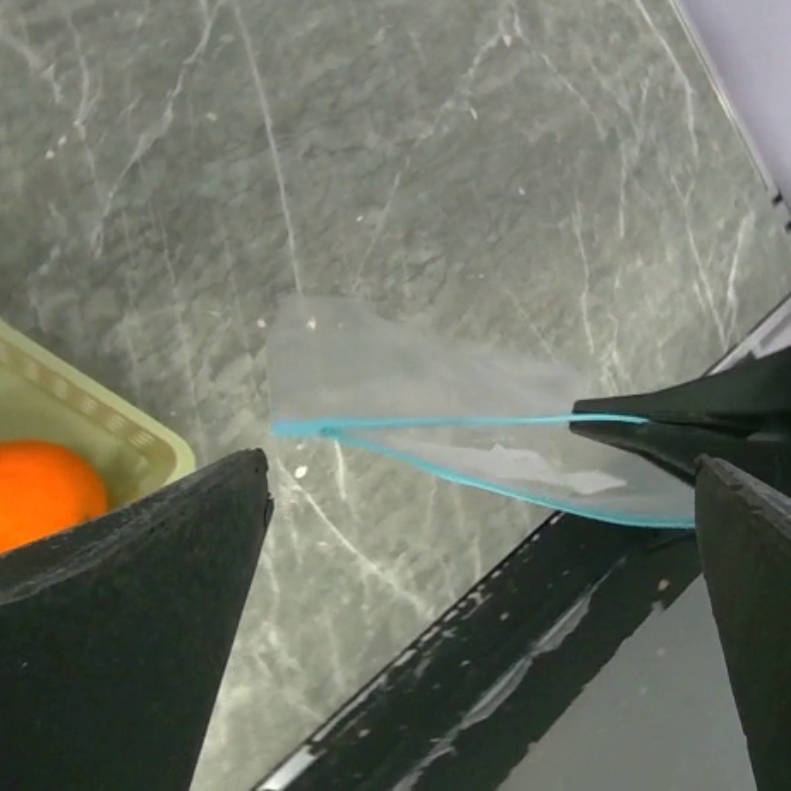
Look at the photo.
Q: If you were aiming the camera, would you swing it right or left to put the orange seen at 16,491 dead centre?
A: Left
Q: Would a small leftward step of the gripper, as seen by the wrist camera, shrink its side-to-side gap to the orange seen at 16,491?
A: Yes
